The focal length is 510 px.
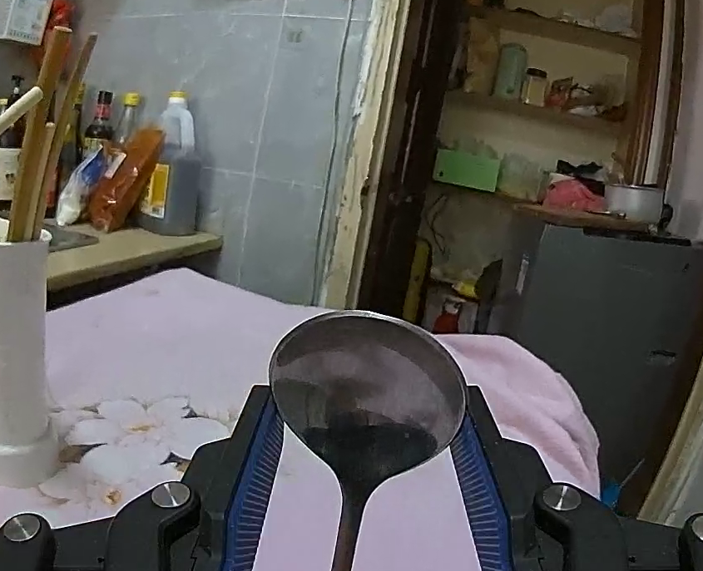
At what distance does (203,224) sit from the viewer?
93.0 cm

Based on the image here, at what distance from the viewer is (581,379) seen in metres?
1.141

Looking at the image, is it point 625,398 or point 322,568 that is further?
point 625,398

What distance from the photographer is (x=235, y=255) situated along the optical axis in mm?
926

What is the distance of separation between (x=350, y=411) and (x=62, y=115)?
172mm

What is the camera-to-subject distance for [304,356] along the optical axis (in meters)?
0.107

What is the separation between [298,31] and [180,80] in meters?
0.251

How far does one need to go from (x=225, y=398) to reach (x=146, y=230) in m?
0.593

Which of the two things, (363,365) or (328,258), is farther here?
(328,258)

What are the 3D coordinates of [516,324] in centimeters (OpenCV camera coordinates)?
(39.4, 9.5, 118.1)

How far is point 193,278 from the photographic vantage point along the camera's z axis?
601 mm

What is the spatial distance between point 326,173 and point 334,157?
0.030 meters

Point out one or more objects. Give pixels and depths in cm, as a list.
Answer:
- dark metal spoon [368, 377]: 10.4 cm

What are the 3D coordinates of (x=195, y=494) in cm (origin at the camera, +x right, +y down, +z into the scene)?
(-2.7, 3.6, 8.0)

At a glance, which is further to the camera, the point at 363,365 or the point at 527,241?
the point at 527,241

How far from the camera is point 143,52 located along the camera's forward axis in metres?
0.900

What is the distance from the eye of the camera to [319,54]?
0.815m

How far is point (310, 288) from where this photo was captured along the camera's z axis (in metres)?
0.904
